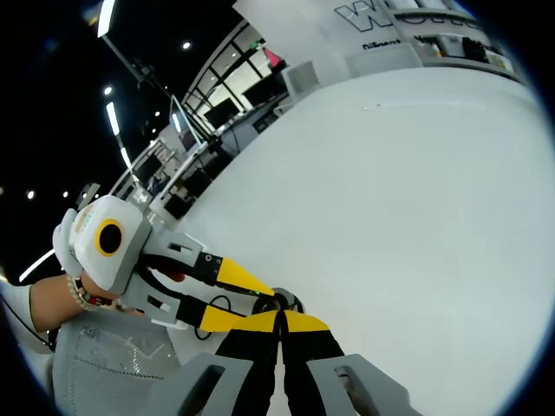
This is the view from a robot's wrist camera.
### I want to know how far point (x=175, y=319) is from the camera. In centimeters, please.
11.2 centimeters

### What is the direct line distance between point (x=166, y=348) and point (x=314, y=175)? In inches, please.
13.9 inches

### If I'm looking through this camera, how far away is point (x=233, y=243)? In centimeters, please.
26.2 centimeters

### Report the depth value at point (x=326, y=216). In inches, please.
7.7 inches

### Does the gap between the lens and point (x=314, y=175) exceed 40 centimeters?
No

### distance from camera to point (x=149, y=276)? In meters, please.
0.137 meters

